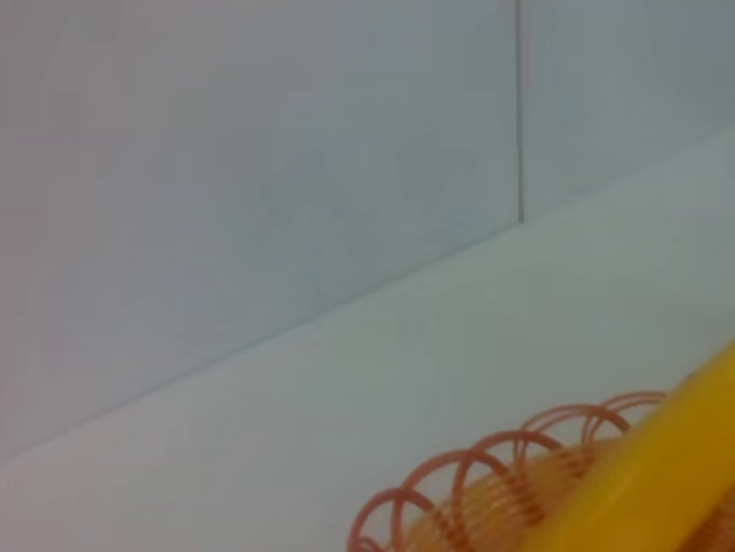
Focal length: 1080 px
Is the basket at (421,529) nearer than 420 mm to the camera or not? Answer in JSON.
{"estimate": true}
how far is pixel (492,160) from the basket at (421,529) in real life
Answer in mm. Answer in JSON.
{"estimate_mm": 376}
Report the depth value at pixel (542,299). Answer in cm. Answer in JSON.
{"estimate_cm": 59.7}
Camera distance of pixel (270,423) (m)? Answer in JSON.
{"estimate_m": 0.488}
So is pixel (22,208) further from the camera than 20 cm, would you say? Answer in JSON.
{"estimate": true}
